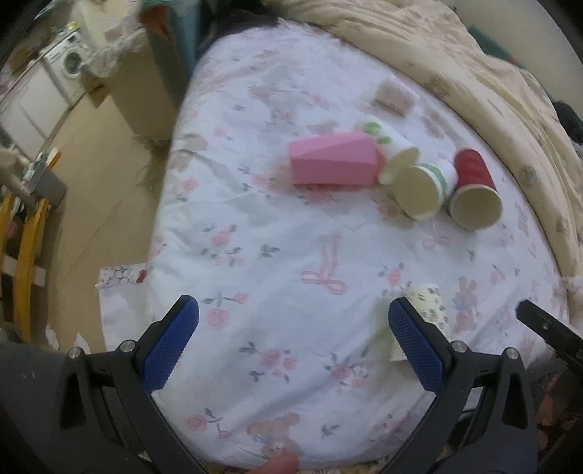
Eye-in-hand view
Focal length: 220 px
1. How far away from the viewer does the red cup @ (474, 190) sit? In millimeters, please. Use a full sentence.
Looking through the camera, the red cup @ (474, 190) is about 220 mm away.
2. Which one is deeper in the image, the spot at (408, 90) or the sheet @ (273, 237)? Use a full sentence.
Between the spot at (408, 90) and the sheet @ (273, 237), the one that lies farther from the camera is the spot at (408, 90).
3. Say which is nearer to the lens: the pink faceted cup @ (332, 164) or the spot at (379, 64). Use a full sentence.
Looking at the pink faceted cup @ (332, 164) and the spot at (379, 64), what sits nearer the lens is the pink faceted cup @ (332, 164).
4. Checking: how far is the green-print white cup @ (425, 190) from my camera right now? In millimeters, please. Use a full sentence.
The scene depth at the green-print white cup @ (425, 190) is 228 mm.
5. If I drew a straight line from the sheet @ (273, 237) to the pink faceted cup @ (332, 164), how long would it be? In millimeters, please. Use a full sentence.
The pink faceted cup @ (332, 164) lies at a distance from the sheet @ (273, 237) of about 102 mm.
6. I want to know how far the spot at (304, 309) is from the camera. In millimeters, please. Use a full sentence.
By my estimate, the spot at (304, 309) is 215 mm from the camera.
7. Camera distance of the spot at (267, 193)? In millimeters, please. Use a full sentence.
The estimated depth of the spot at (267, 193) from the camera is 263 mm.
